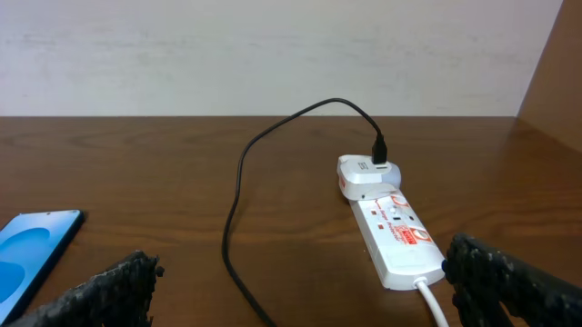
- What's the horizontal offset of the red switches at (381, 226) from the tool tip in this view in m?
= right 0.096
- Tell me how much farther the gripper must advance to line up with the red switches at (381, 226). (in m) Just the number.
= 0.181
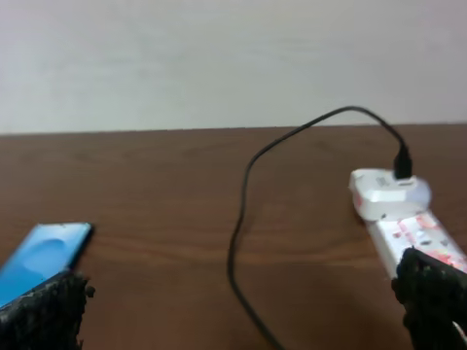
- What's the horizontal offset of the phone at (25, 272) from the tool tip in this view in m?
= left 0.205
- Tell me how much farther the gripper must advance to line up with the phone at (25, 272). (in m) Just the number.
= 0.175
